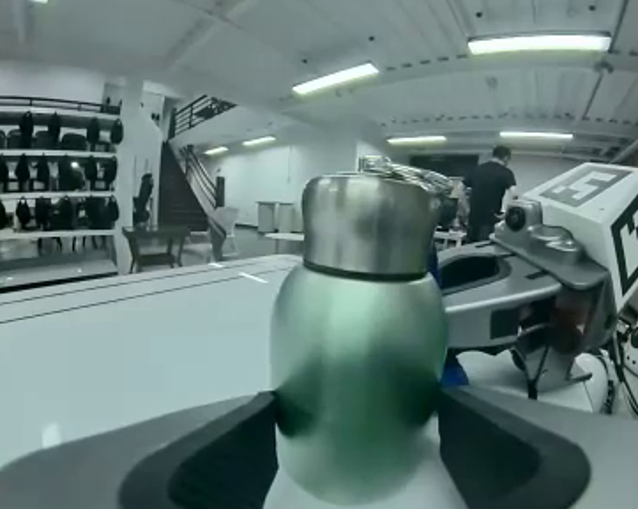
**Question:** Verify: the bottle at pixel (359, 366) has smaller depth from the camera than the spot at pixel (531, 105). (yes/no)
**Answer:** yes

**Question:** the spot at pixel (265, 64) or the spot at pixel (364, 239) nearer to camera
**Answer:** the spot at pixel (364, 239)

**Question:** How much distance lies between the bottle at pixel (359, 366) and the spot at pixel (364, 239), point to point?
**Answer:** around 0.04 metres

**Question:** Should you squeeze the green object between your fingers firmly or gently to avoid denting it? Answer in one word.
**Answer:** Gently

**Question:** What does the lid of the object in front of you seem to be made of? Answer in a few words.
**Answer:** Brushed metal

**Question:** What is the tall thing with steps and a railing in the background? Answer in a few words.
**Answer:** A staircase

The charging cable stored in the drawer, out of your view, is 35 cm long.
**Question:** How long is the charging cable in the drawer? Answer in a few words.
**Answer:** 35 cm

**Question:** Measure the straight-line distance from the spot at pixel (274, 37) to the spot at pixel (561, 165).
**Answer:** around 5.11 metres

